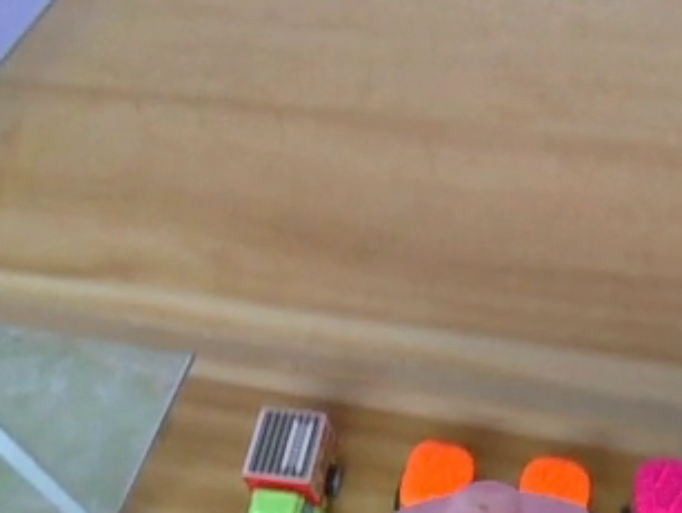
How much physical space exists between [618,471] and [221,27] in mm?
222

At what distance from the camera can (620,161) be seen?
20.9cm

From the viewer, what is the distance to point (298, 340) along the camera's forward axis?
0.19 metres

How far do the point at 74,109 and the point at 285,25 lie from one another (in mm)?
65

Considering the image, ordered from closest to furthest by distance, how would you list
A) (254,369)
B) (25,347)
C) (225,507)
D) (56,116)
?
(56,116) < (225,507) < (254,369) < (25,347)

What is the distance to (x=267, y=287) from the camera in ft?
0.66

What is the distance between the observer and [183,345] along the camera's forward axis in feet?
0.67

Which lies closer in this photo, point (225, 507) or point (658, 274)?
point (658, 274)

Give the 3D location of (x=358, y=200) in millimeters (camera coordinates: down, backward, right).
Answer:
(-13, -214, 5)

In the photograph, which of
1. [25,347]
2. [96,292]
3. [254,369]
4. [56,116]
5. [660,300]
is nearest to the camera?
[660,300]

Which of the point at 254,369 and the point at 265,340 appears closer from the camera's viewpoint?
the point at 265,340

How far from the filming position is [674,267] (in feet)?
0.61

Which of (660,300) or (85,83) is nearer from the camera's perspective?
(660,300)

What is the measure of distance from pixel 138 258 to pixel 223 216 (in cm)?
2.2

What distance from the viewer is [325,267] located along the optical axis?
202 millimetres

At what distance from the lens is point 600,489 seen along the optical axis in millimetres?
329

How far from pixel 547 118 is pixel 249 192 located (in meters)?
0.08

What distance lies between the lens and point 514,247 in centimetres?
19.7

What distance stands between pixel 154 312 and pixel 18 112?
88mm

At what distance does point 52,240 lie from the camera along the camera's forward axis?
22.2 cm

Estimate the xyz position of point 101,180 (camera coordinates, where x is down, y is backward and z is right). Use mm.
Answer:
(-19, -233, -60)

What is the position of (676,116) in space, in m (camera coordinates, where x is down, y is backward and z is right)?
(-0.036, -0.215, 0.087)
